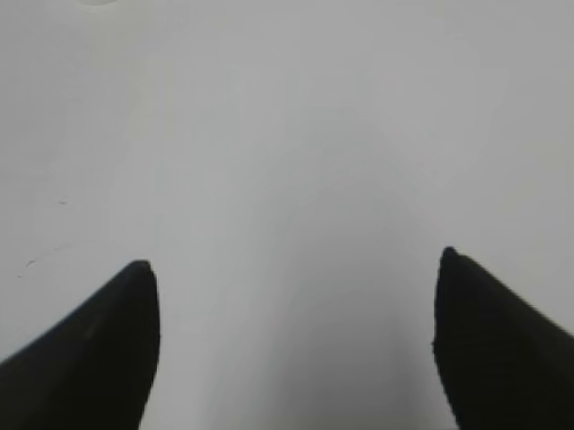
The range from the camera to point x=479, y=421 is 100 mm.
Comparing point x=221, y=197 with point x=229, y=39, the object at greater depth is point x=229, y=39.
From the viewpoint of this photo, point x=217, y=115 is 434 mm away.
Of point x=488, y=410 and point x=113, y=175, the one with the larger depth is point x=113, y=175.
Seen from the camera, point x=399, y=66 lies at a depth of 453 mm.
